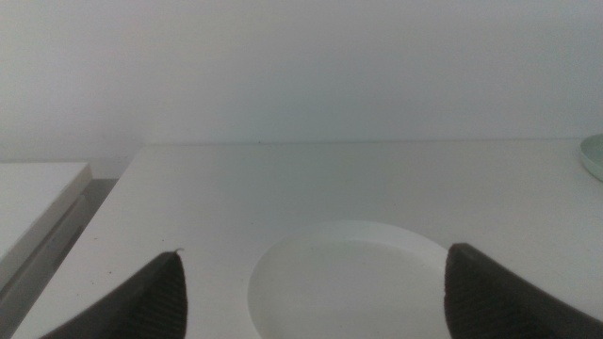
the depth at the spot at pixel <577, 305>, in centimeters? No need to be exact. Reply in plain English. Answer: The depth of the spot at pixel <577, 305> is 35cm.
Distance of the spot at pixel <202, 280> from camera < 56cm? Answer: Yes.
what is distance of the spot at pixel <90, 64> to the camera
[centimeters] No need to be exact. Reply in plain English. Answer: Measured from the camera, the spot at pixel <90, 64> is 59cm away.
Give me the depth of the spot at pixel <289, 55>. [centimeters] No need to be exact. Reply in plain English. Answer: The spot at pixel <289, 55> sits 59cm from the camera.
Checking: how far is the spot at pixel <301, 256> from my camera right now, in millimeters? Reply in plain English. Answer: The spot at pixel <301, 256> lies at roughly 409mm from the camera.
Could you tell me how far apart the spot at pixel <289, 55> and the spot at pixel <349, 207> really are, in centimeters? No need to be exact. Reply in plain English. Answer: The direct distance between the spot at pixel <289, 55> and the spot at pixel <349, 207> works out to 24cm.
